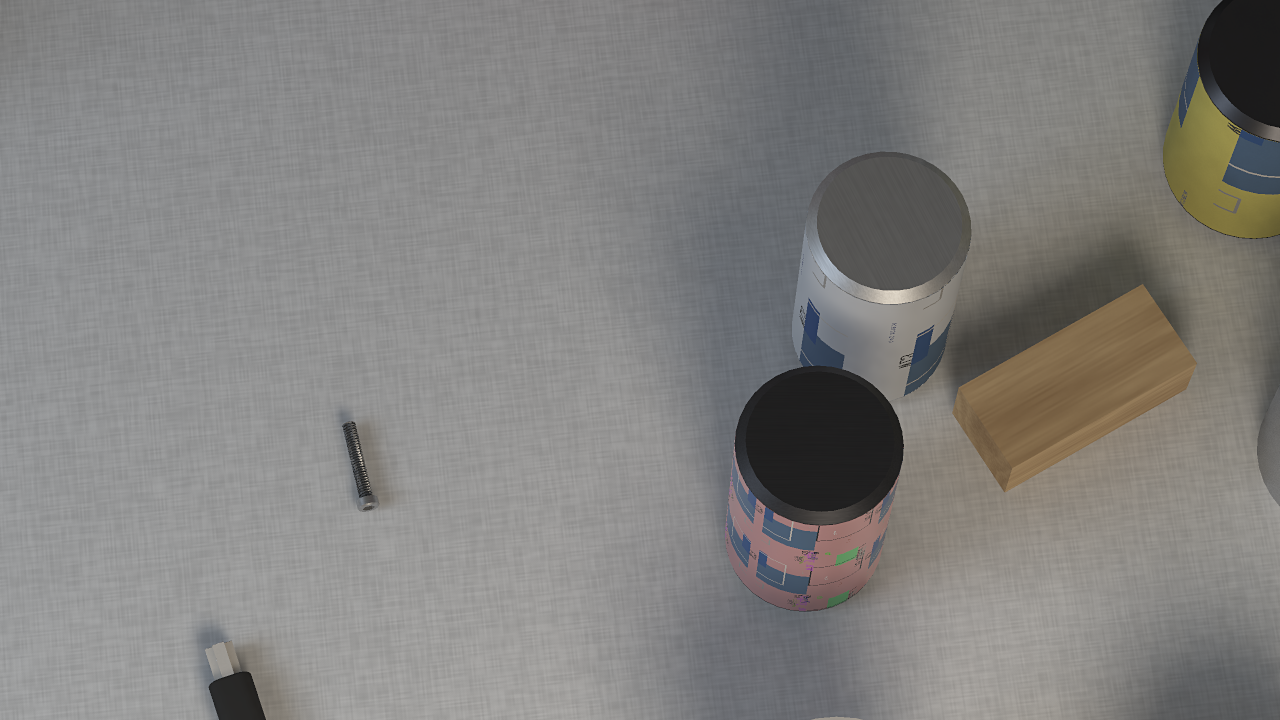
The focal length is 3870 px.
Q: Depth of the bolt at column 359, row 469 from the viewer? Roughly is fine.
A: 5 feet
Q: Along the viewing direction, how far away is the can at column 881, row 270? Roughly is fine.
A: 5 feet
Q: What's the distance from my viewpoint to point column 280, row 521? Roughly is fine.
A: 5 feet
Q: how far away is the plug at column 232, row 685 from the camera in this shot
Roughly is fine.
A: 5 feet
